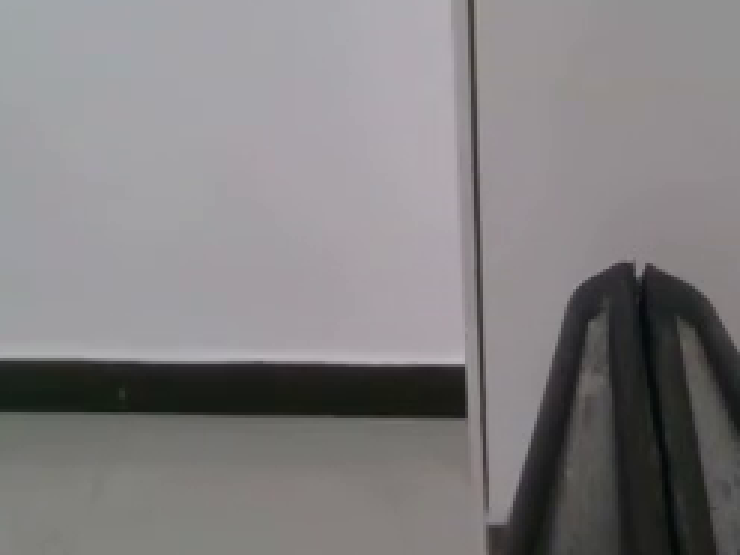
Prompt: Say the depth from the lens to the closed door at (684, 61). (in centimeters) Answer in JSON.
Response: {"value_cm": 50.0}

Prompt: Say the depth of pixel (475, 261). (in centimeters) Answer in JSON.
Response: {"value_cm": 58.3}

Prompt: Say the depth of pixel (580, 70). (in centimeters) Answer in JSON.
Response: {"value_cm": 51.0}

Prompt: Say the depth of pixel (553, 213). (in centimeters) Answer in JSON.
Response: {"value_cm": 56.3}

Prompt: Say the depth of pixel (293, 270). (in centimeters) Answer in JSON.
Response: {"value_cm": 95.0}

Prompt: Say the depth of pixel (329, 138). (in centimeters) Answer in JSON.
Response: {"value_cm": 86.2}

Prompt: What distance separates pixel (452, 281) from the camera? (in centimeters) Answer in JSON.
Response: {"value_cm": 91.5}

